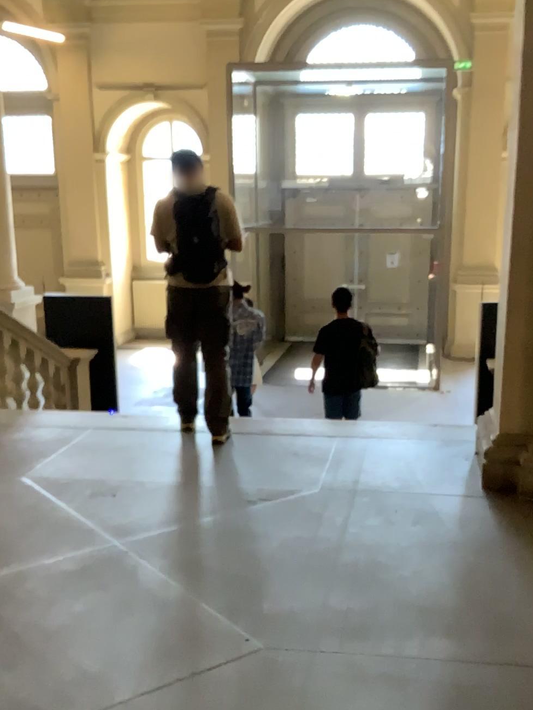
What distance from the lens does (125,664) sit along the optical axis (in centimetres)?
286

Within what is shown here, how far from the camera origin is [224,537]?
3.93m

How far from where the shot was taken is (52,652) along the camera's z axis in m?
2.95

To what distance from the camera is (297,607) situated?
128 inches

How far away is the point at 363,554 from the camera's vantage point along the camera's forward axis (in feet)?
12.2

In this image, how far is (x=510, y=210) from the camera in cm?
435

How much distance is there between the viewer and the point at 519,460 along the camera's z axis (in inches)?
175

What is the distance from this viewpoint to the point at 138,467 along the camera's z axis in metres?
4.93

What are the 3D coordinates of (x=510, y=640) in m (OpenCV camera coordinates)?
(0.84, 0.98, 2.95)

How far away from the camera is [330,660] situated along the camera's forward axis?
2.87m
